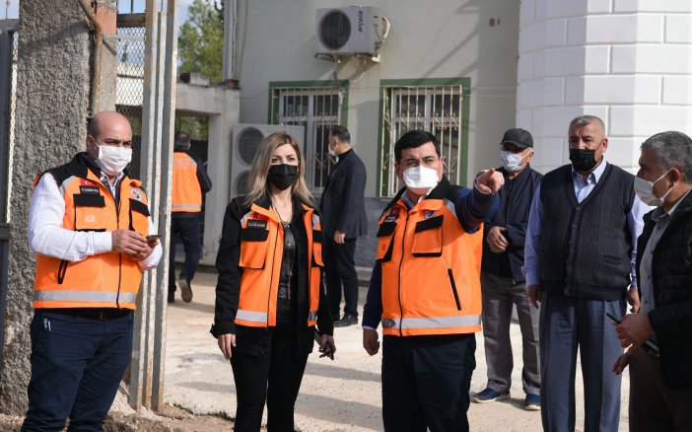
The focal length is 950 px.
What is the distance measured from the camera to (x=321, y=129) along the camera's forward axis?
13875 mm

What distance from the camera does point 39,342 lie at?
14.6ft

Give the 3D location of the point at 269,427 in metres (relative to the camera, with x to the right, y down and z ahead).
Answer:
(-0.39, 1.07, 4.82)

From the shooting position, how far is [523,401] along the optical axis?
6.64m

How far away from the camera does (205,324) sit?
947 centimetres

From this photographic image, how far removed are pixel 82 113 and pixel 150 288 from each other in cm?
117

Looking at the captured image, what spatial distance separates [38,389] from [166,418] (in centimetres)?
186

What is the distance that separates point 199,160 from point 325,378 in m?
4.60

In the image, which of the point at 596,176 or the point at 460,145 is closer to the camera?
the point at 596,176

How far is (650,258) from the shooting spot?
13.3 feet

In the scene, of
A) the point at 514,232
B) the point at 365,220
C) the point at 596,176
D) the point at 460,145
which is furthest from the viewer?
the point at 460,145

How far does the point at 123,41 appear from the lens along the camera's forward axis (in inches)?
244

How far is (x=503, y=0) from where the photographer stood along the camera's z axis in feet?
40.7

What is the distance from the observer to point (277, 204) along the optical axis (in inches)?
191

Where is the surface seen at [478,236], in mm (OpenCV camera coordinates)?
(613, 93, 4410)

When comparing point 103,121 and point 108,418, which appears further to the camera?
point 108,418

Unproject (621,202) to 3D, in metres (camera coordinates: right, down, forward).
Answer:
(1.50, -0.07, 5.20)

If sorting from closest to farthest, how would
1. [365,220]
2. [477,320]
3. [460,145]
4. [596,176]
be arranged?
[477,320] → [596,176] → [365,220] → [460,145]

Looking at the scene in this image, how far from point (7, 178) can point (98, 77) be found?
106 cm

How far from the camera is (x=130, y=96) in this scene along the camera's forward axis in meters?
6.42

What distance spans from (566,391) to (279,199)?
6.15ft

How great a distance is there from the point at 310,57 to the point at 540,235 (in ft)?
29.0

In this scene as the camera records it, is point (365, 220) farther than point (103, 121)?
Yes
